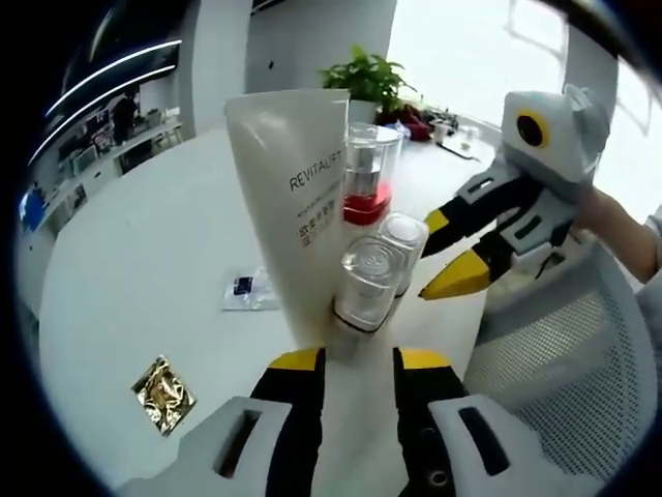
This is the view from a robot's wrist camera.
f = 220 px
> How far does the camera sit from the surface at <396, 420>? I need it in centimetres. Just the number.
14.0
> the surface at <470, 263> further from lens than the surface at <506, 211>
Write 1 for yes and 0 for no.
0
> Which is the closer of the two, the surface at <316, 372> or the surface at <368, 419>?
surface at <316, 372>
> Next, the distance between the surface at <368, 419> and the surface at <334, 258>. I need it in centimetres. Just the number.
13.9
